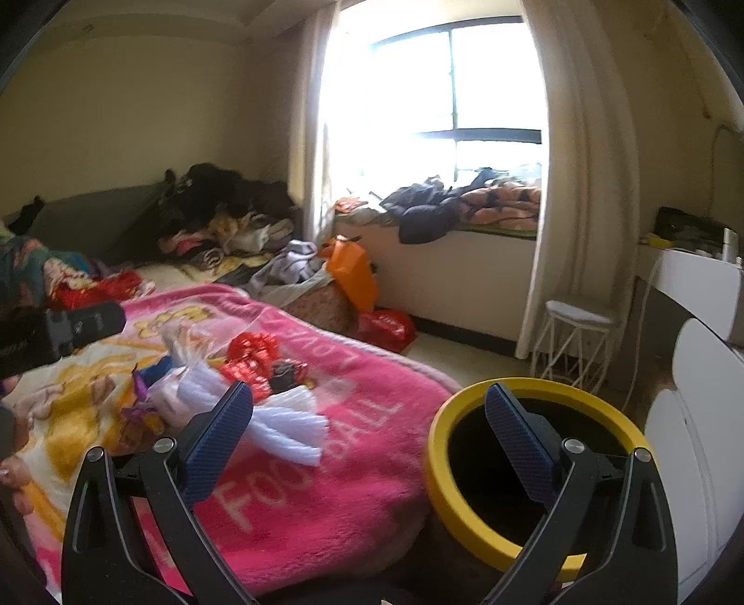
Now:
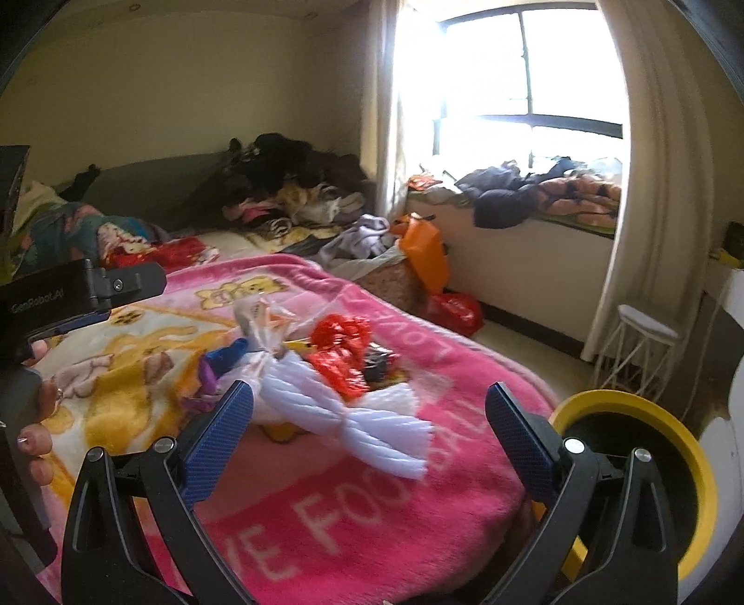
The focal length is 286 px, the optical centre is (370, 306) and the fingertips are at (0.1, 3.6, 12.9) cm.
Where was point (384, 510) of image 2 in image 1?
[288, 493]
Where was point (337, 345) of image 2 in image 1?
[246, 357]
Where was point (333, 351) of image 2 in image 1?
[241, 362]
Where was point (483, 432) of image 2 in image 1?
[383, 425]
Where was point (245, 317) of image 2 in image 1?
[170, 339]
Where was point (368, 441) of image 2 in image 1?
[267, 433]
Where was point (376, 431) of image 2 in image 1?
[275, 424]
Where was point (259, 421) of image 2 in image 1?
[184, 425]
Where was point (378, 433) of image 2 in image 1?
[277, 426]
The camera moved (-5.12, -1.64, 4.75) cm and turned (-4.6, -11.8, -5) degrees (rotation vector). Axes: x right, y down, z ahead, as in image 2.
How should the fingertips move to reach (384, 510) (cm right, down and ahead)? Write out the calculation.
In image 1: (288, 493)
Lens distortion: too large to triangulate
Depth ≈ 18.1 cm
Right of the camera ≈ 1.1 cm
Down from the camera ≈ 15.9 cm
Offset = (right, down, depth) - fingertips = (1.1, 15.9, 18.1) - (0.1, 3.6, 12.9) = (1.0, 12.3, 5.2) cm
Is that point where the fingertips would close? no
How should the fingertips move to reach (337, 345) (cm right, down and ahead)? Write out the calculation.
In image 1: (246, 357)
Lens distortion: too large to triangulate
Depth ≈ 30.5 cm
Right of the camera = (x - centre x) × depth / focal length = (337 - 370) × 30.5 / 286 = -3.5 cm
Down from the camera = (y - centre y) × depth / focal length = (345 - 306) × 30.5 / 286 = 4.2 cm
Offset = (right, down, depth) - fingertips = (-3.5, 4.2, 30.5) - (0.1, 3.6, 12.9) = (-3.6, 0.6, 17.6) cm
Is that point where the fingertips would close? no
